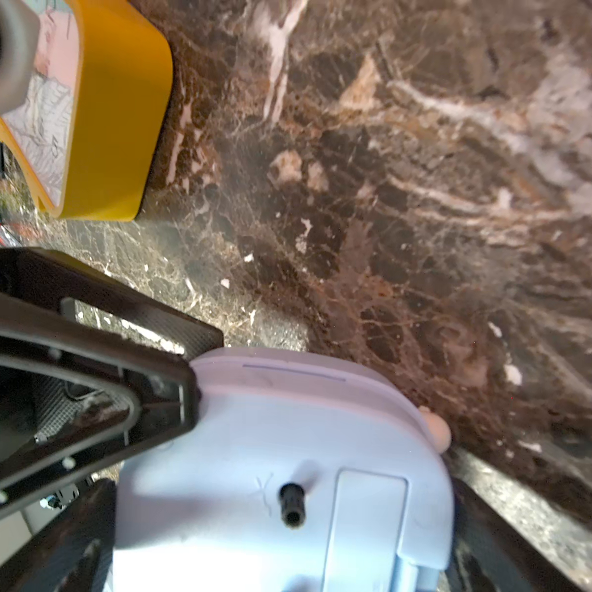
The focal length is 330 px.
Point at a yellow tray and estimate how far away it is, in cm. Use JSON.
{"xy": [117, 102], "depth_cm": 15.1}
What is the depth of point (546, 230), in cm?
8.5
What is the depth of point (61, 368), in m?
0.073
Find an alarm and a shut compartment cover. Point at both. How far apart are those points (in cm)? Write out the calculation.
Alarm: pixel (254, 440), depth ≈ 7.9 cm
Shut compartment cover: pixel (367, 518), depth ≈ 7.7 cm
Offset across the image ≈ 3.1 cm
Depth offset = 7.9 - 7.7 = 0.2 cm
Distance = √(offset across the image² + depth offset²) = √(3.1² + 0.2²) = 3.1 cm
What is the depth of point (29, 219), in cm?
32.8
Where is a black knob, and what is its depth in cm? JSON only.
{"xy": [291, 504], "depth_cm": 7.5}
